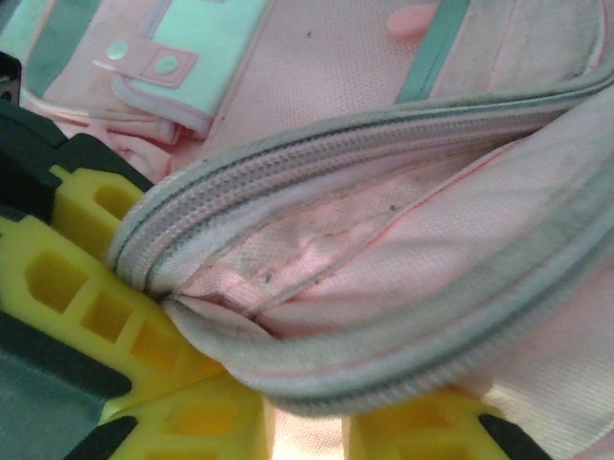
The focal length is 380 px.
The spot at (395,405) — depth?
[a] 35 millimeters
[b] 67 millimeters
b
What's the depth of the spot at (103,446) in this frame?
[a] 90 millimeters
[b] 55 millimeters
b
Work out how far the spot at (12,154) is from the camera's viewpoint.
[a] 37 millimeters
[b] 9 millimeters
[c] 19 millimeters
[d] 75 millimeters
d
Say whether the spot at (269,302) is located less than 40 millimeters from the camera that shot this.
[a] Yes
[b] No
b
